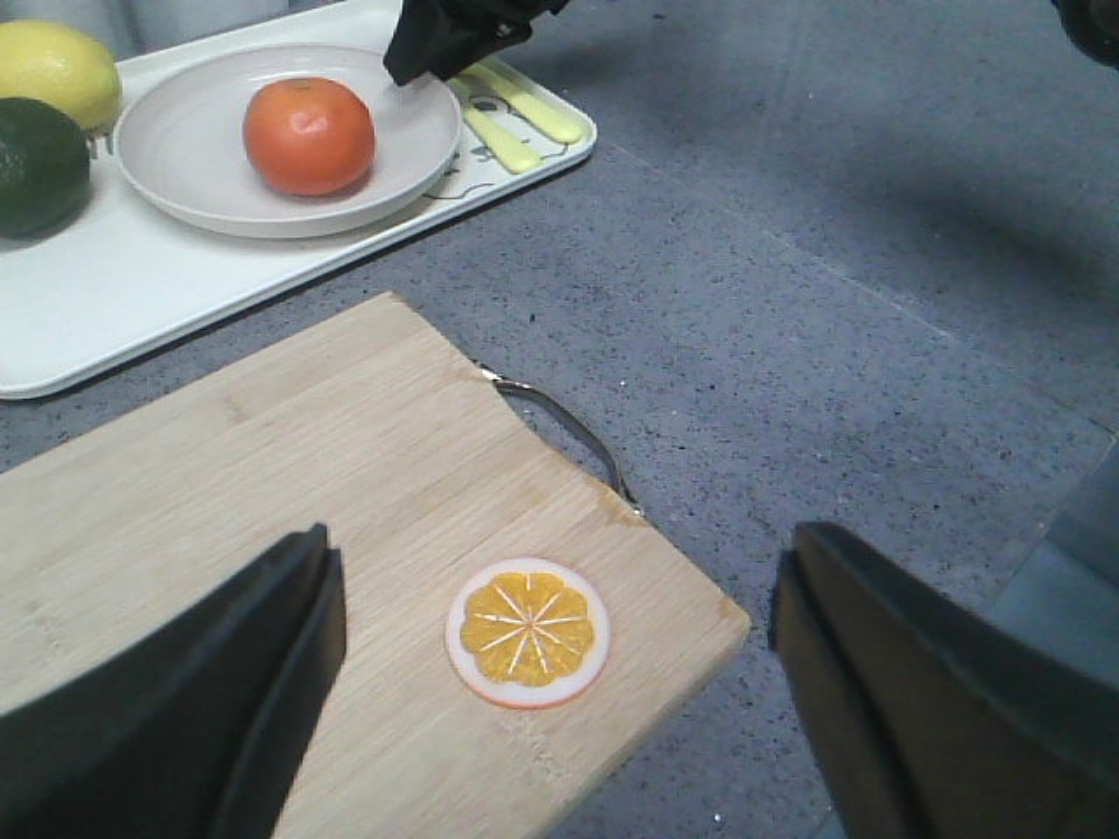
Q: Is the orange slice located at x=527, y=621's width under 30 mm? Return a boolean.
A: false
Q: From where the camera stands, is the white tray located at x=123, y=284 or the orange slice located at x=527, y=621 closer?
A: the orange slice
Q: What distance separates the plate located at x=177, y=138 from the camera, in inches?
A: 21.3 in
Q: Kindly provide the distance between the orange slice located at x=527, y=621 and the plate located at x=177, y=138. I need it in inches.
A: 15.8 in
